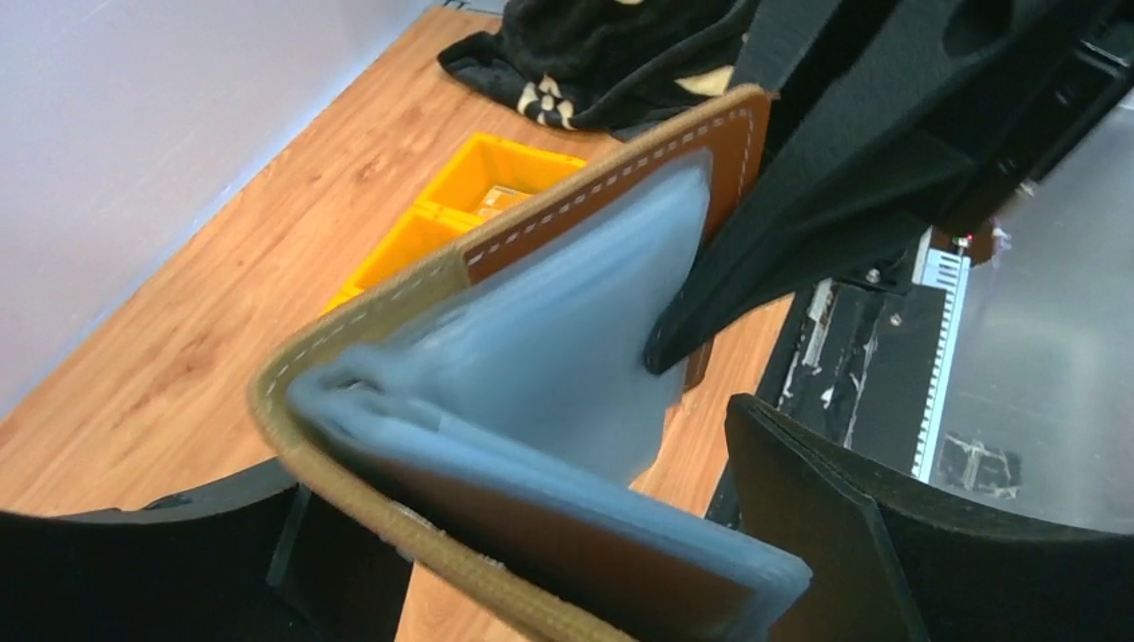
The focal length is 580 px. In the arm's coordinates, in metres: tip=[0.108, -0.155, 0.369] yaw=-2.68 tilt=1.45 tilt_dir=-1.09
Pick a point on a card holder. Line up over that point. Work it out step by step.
Card holder: pixel (535, 361)
Going straight down, the gripper lands at: (640, 600)
Offset right in the picture ≈ 0.003 m
Offset up in the picture ≈ -0.021 m, ignoring height (the point only appears above the landing spot because of the viewpoint)
Picture right, in the arm's axes = (cos(yaw), sin(yaw)) = (cos(-2.68), sin(-2.68)) = (-0.895, -0.445)
Picture up, in the arm's axes = (-sin(yaw), cos(yaw)) = (0.445, -0.895)
Move = offset right * picture right + offset up * picture up = 0.003 * (-0.895, -0.445) + (-0.021) * (0.445, -0.895) = (-0.012, 0.017) m
Target = tip + move = (0.108, -0.155) + (-0.012, 0.017) = (0.096, -0.138) m
Length of the move = sqrt((-0.012)^2 + 0.017^2) = 0.021 m
Already lined up (within 0.02 m)? 0.021 >= 0.02, so no
